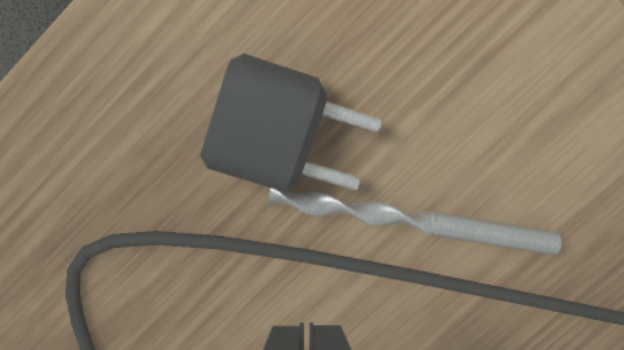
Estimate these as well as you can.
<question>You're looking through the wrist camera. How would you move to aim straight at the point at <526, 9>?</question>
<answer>right: 6.8 centimetres and up: 5.2 centimetres</answer>
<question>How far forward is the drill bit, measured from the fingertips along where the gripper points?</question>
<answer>approximately 8.6 centimetres</answer>
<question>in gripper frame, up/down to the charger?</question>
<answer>up: 2.2 centimetres</answer>
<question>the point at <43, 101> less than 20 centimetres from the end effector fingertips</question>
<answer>yes</answer>
